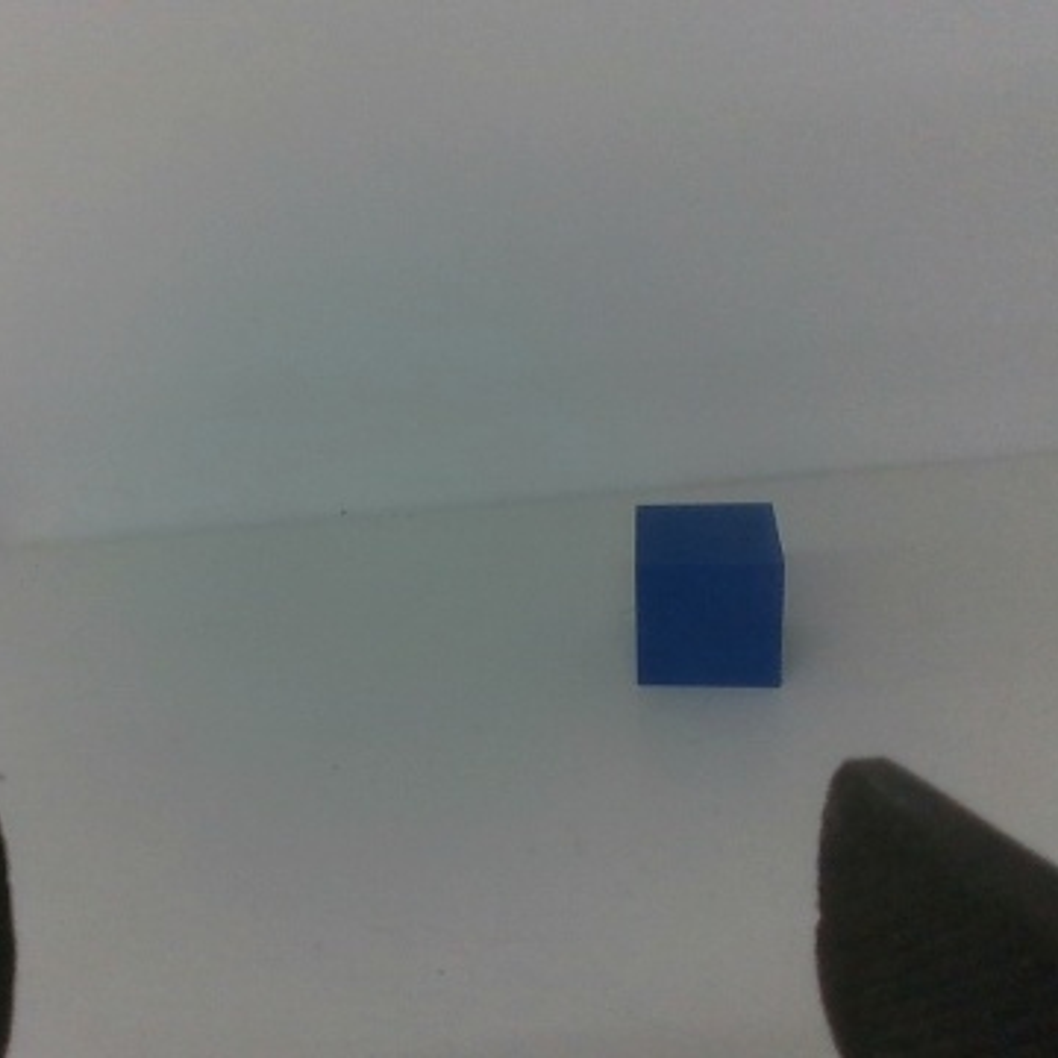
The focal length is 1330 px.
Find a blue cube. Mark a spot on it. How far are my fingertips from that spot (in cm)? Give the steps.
Where the fingertips would meet: pixel (426, 856), depth ~ 11.9 cm
Blue cube: pixel (712, 583), depth ~ 46.8 cm
Ahead = object depth - fingertip depth = 46.8 - 11.9 = 34.9 cm
Right of the fingertips ~ 11.1 cm
Down from the fingertips ~ -1.2 cm
Distance = sqrt(ahead**2 + right**2 + down**2) = sqrt(34.9**2 + 11.1**2 + (-1.2)**2) = 36.6 cm
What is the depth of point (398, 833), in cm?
43.3
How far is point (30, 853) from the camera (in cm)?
44.5
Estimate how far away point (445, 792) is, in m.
0.45
